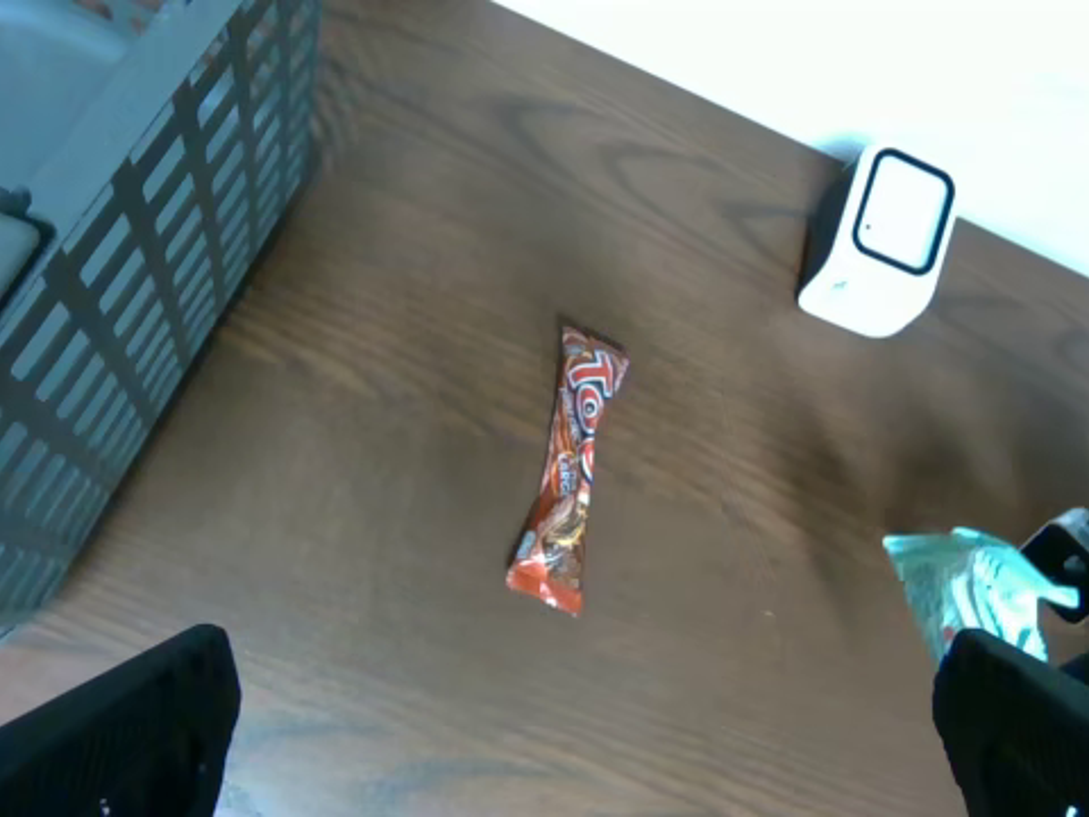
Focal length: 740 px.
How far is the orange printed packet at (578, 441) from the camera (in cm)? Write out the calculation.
Physical size ≈ 17.2 cm
Edge pixels: (542, 600), (601, 341)
Size in pixels = √((601 − 542)² + (600 − 341)²) = 266 px
Depth = focal length × physical size ÷ size in pixels = 740 × 17.2 ÷ 266 = 47.8 cm
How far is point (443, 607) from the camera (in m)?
0.44
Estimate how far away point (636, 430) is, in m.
0.52
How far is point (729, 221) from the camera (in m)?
0.60
